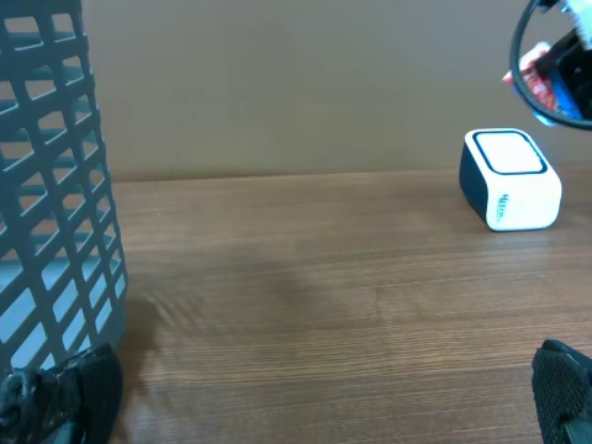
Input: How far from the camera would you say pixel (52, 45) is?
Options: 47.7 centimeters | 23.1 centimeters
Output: 23.1 centimeters
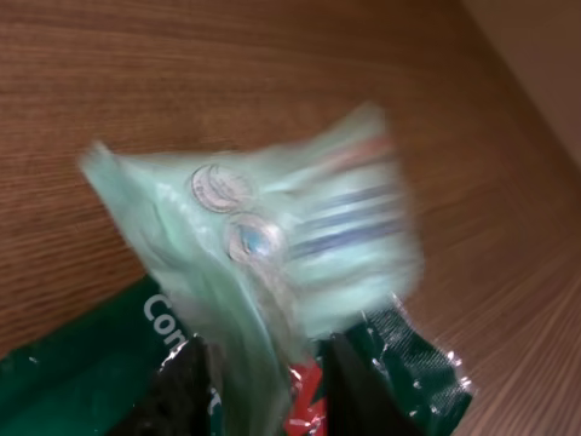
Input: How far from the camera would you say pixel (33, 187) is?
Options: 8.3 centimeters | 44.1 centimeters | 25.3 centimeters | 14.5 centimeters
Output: 14.5 centimeters
